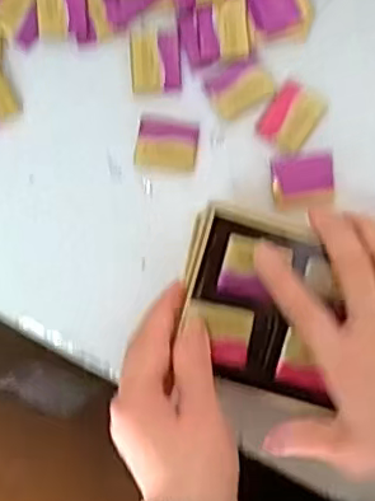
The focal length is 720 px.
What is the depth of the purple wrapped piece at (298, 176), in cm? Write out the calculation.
Opposite edges: (271, 180), (334, 180)
True span ≈ 4.1 cm
Span in pixels = 334 − 271 = 63 px
Depth = focal length × true span ÷ span in pixels = 720 × 4.1 ÷ 63 = 46.9 cm
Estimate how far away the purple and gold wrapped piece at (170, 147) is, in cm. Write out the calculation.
Opposite edges: (136, 141), (197, 151)
True span ≈ 4.1 cm
Span in pixels = √((197 − 136)² + (151 − 141)²) = 62 px
Depth = focal length × true span ÷ span in pixels = 720 × 4.1 ÷ 62 = 47.6 cm
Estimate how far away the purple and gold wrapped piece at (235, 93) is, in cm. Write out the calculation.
Opposite edges: (211, 105), (266, 70)
True span ≈ 4.2 cm
Span in pixels = √((266 − 211)² + (105 − 70)²) = 65 px
Depth = focal length × true span ÷ span in pixels = 720 × 4.2 ÷ 65 = 46.5 cm
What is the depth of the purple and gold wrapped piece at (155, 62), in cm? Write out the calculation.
Opposite edges: (155, 30), (155, 94)
True span ≈ 4.1 cm
Span in pixels = 94 − 30 = 64 px
Depth = focal length × true span ÷ span in pixels = 720 × 4.1 ÷ 64 = 46.1 cm
